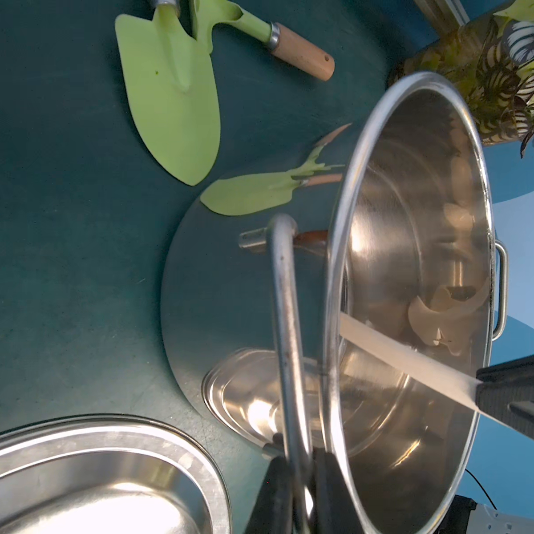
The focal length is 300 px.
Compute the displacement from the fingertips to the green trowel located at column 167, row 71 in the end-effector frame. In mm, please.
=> Left: 99 mm, up: 115 mm, forward: 189 mm.
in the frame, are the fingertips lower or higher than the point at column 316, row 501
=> Higher.
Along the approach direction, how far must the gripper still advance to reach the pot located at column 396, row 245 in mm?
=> 225 mm.
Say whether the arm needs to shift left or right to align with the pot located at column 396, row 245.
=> Right.
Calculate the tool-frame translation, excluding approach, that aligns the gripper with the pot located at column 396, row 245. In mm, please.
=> Right: 91 mm, down: 24 mm.
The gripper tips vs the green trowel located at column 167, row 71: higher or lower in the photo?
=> Lower.
